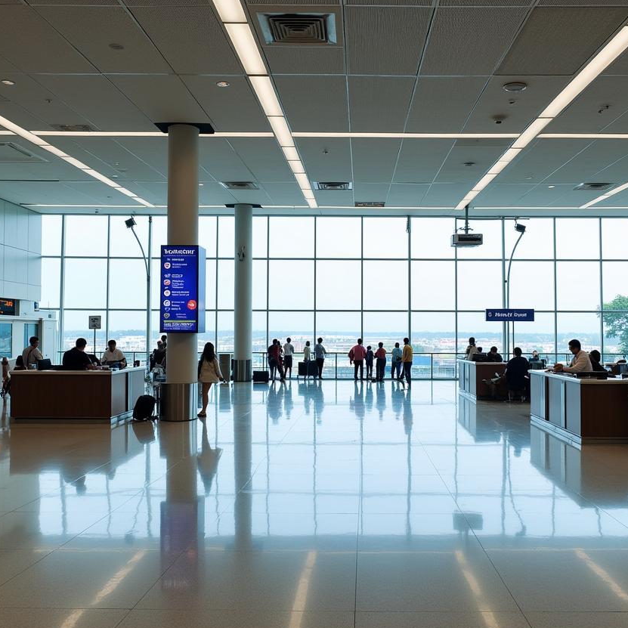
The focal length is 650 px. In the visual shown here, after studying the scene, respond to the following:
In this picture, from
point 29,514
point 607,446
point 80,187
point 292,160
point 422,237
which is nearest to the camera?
point 29,514

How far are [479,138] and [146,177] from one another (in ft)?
30.0

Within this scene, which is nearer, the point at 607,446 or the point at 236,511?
the point at 236,511

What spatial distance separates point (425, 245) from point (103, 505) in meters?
21.6

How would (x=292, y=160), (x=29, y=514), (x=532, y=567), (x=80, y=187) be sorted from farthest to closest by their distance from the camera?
(x=80, y=187)
(x=292, y=160)
(x=29, y=514)
(x=532, y=567)

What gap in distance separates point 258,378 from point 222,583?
62.3 feet

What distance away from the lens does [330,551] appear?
4.83 m

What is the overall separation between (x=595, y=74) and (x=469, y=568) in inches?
329

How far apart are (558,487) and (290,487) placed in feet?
9.45

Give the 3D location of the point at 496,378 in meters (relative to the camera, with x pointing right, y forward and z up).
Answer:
(4.77, 17.00, -1.70)

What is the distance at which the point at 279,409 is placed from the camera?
48.9 ft

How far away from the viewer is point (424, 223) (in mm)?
26210

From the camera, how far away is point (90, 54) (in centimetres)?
926

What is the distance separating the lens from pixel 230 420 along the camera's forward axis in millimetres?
12742

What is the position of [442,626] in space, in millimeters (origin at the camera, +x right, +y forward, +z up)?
(706, 3570, -1716)

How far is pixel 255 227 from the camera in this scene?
26.4 m

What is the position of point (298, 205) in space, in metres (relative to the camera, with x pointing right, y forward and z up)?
(-0.52, 22.50, 3.70)

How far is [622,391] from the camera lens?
9902mm

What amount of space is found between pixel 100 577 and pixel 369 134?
35.7 ft

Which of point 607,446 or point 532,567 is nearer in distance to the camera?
point 532,567

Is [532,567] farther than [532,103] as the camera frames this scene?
No

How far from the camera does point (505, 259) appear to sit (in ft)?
86.3

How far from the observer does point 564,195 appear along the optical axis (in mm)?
20263
